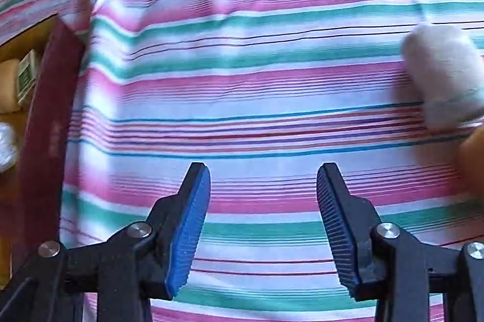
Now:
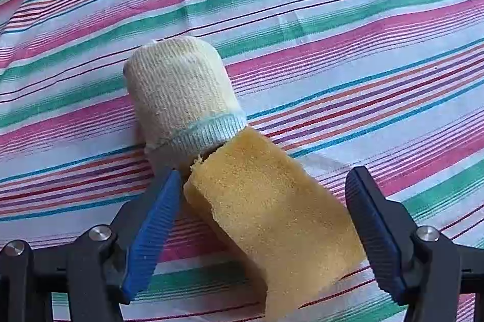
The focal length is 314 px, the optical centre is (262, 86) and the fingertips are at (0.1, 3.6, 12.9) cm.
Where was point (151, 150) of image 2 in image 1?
[438, 104]
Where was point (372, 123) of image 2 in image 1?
out of view
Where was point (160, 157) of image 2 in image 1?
[446, 110]
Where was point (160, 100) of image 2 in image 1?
[450, 67]
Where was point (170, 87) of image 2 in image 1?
[458, 59]
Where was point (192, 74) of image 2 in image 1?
[469, 53]
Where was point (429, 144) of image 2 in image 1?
out of view
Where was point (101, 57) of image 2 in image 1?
[348, 27]
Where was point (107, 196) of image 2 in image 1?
[369, 143]
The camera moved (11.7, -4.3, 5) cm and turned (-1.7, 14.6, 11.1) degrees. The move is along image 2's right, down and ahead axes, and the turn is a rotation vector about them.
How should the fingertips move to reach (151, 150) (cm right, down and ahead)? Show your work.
Same point in image 1: (438, 104)
Lens distortion: too large to triangulate
Depth by eye ≈ 14.8 cm
Right of the camera ≈ -5.6 cm
Down from the camera ≈ 3.2 cm
From the fingertips = (right, down, depth) - fingertips = (-5.6, 3.2, 14.8) - (0.1, 3.6, 12.9) = (-5.7, -0.4, 1.9) cm
Between the fingers? no
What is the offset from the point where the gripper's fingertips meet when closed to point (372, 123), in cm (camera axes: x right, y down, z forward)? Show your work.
Same point in image 1: out of view, so can't triangulate
Depth by eye ≈ 17.4 cm
Right of the camera ≈ 6.4 cm
Down from the camera ≈ 2.2 cm
From the fingertips = (right, down, depth) - fingertips = (6.4, 2.2, 17.4) - (0.1, 3.6, 12.9) = (6.3, -1.4, 4.5) cm
Between the fingers? no
